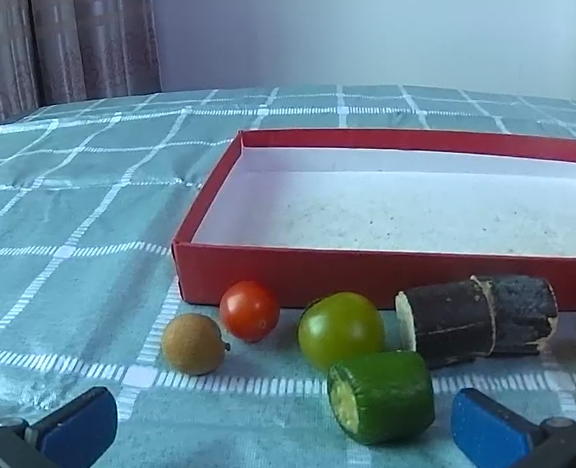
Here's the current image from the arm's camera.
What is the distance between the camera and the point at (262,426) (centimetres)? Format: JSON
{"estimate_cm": 17.7}
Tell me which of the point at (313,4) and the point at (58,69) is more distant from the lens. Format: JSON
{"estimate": "point at (313,4)"}
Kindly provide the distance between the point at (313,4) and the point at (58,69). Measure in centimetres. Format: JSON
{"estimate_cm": 63.3}
